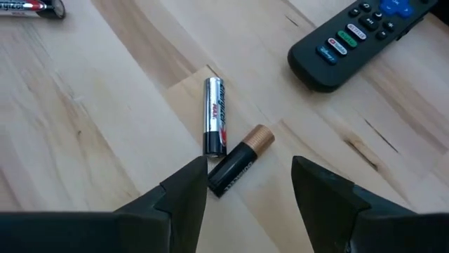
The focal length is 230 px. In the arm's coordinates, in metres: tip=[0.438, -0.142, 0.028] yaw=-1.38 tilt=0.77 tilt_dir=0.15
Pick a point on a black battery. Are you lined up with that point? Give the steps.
Black battery: at (240, 161)
Spot straight below the gripper: (244, 175)
Offset right in the picture ≈ -0.003 m
Offset up in the picture ≈ 0.008 m
Picture right, in the arm's axes = (cos(yaw), sin(yaw)) = (cos(-1.38), sin(-1.38)) = (0.190, -0.982)
Picture up, in the arm's axes = (-sin(yaw), cos(yaw)) = (0.982, 0.190)
Move = offset right * picture right + offset up * picture up = -0.003 * (0.190, -0.982) + 0.008 * (0.982, 0.190) = (0.007, 0.004) m
New position = tip + move = (0.438, -0.142) + (0.007, 0.004) = (0.445, -0.138) m
Distance to move = sqrt(0.007^2 + 0.004^2) = 0.008 m
Lined up (within 0.02 m)? 0.008 < 0.02, so yes
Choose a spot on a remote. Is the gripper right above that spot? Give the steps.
Remote: at (353, 43)
Spot straight below the gripper: (244, 175)
Offset right in the picture ≈ 0.072 m
Offset up in the picture ≈ 0.085 m
Picture right, in the arm's axes = (cos(yaw), sin(yaw)) = (cos(-1.38), sin(-1.38)) = (0.190, -0.982)
Picture up, in the arm's axes = (-sin(yaw), cos(yaw)) = (0.982, 0.190)
Move = offset right * picture right + offset up * picture up = 0.072 * (0.190, -0.982) + 0.085 * (0.982, 0.190) = (0.097, -0.055) m
New position = tip + move = (0.438, -0.142) + (0.097, -0.055) = (0.535, -0.197) m
Distance to move = sqrt(0.097^2 + (-0.055)^2) = 0.112 m
Lined up (within 0.02 m)? 0.112 >= 0.02, so no
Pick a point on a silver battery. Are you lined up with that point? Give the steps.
Silver battery: at (215, 114)
Spot straight below the gripper: (244, 175)
Offset right in the picture ≈ -0.018 m
Offset up in the picture ≈ 0.035 m
Picture right, in the arm's axes = (cos(yaw), sin(yaw)) = (cos(-1.38), sin(-1.38)) = (0.190, -0.982)
Picture up, in the arm's axes = (-sin(yaw), cos(yaw)) = (0.982, 0.190)
Move = offset right * picture right + offset up * picture up = -0.018 * (0.190, -0.982) + 0.035 * (0.982, 0.190) = (0.031, 0.024) m
New position = tip + move = (0.438, -0.142) + (0.031, 0.024) = (0.469, -0.118) m
Distance to move = sqrt(0.031^2 + 0.024^2) = 0.039 m
Lined up (within 0.02 m)? 0.039 >= 0.02, so no
